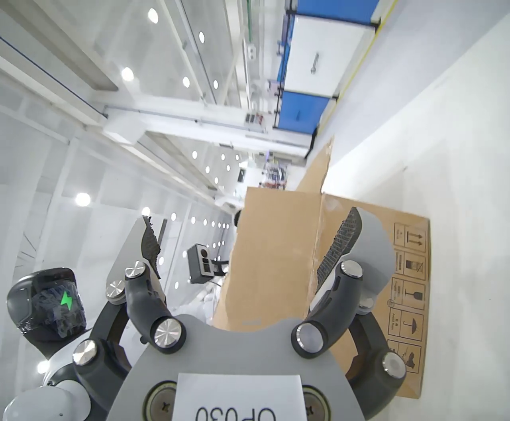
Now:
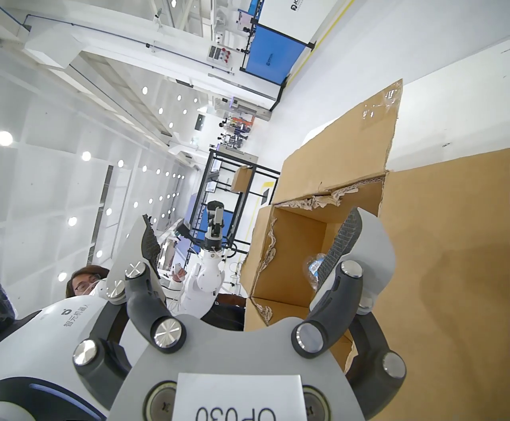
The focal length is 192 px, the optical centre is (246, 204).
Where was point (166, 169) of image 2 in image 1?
[212, 219]
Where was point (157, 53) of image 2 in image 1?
[203, 125]
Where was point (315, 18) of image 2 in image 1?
[333, 75]
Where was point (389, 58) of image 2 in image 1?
[403, 96]
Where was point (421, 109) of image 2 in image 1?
[388, 145]
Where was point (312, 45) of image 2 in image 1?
[336, 97]
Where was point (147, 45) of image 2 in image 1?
[196, 121]
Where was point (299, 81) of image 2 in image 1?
[328, 129]
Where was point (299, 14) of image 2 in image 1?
[318, 75]
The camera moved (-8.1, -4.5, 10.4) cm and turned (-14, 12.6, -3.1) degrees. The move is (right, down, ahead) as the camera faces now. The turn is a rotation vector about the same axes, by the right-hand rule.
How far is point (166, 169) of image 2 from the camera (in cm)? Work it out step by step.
Match in image 1: (212, 219)
Lens distortion: small
Without the rotation = (212, 219) rotated by (14, -12.6, 3.1) degrees = (165, 168)
Disparity in x = 165 - 166 = -1 px, too small to triangulate
Depth ≈ 724.9 cm
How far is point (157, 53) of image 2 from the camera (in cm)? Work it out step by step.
Match in image 1: (203, 125)
Lens distortion: too large to triangulate
Depth ≈ 369.1 cm
